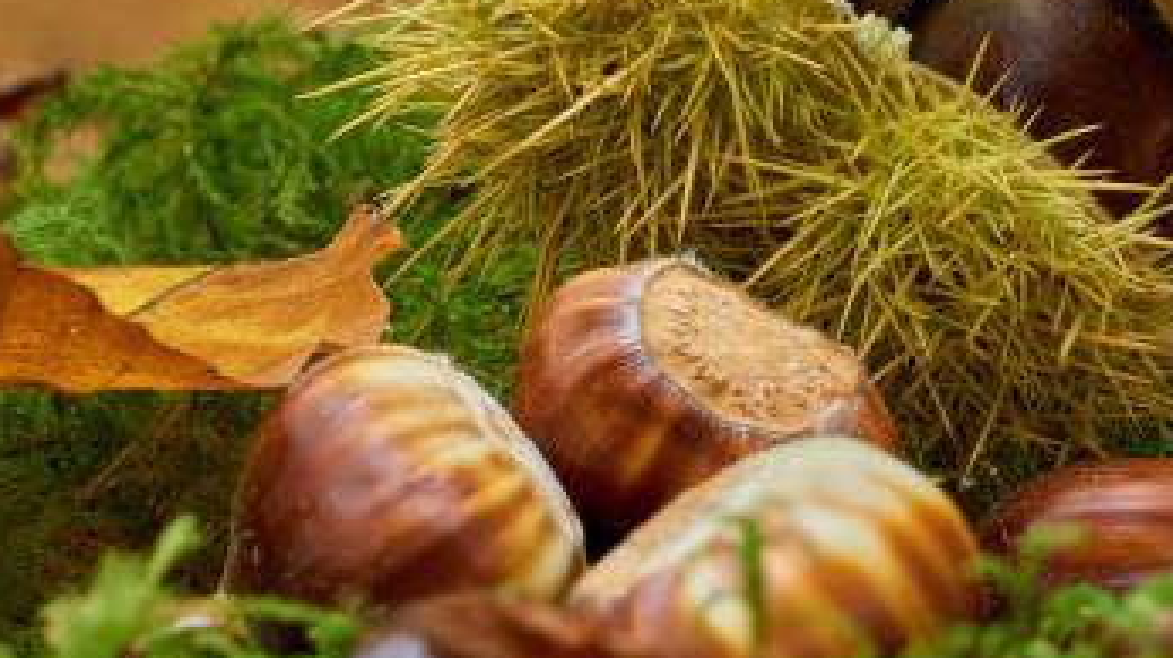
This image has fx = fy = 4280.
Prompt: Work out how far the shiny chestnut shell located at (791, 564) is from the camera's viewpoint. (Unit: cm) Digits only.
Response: 28.9

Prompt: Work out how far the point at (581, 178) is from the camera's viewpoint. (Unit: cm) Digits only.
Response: 35.4

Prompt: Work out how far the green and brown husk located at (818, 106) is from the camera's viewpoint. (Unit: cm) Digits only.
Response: 34.8

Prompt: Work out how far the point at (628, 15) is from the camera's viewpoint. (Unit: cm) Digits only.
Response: 34.5

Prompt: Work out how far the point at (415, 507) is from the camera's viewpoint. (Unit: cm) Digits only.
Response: 30.7

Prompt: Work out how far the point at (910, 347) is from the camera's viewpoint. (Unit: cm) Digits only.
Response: 34.8

